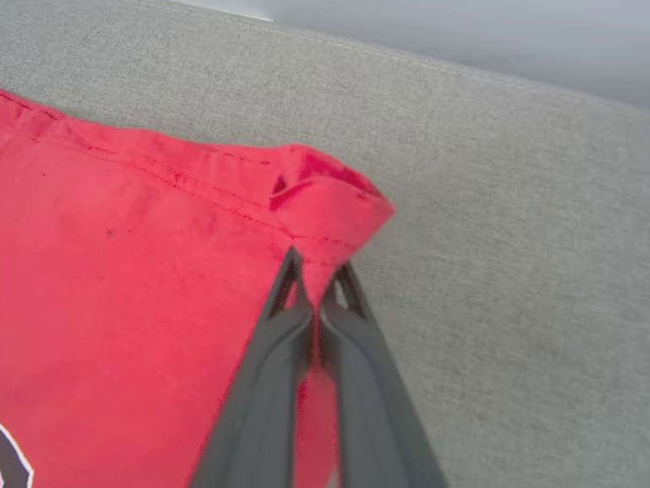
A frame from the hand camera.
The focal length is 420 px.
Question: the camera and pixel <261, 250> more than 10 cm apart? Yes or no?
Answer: Yes

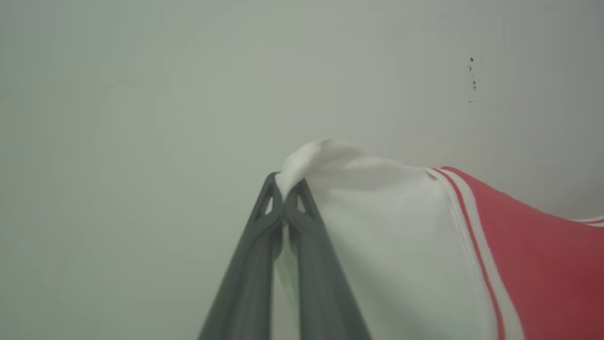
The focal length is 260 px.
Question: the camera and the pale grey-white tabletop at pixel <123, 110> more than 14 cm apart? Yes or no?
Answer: Yes

